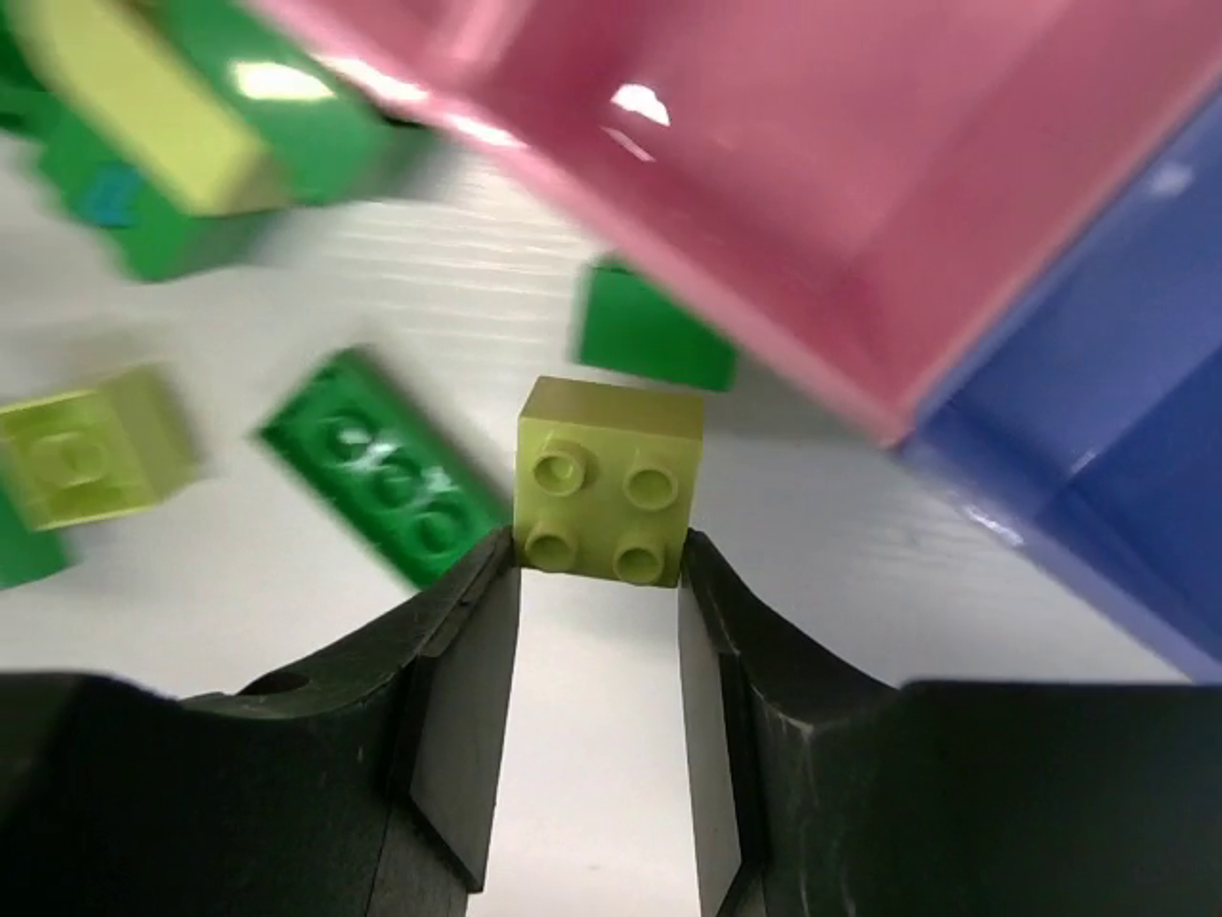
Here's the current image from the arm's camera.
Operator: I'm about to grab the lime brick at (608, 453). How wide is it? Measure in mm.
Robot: I'd estimate 31 millimetres.
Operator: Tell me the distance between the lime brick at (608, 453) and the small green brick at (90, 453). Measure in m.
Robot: It's about 0.134 metres.
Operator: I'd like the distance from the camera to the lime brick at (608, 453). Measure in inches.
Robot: I'd estimate 5.1 inches.
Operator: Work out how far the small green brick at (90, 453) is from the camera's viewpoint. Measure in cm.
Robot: It's roughly 17.7 centimetres from the lens.
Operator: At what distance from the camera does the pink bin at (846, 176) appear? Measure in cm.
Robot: About 15.7 centimetres from the camera.
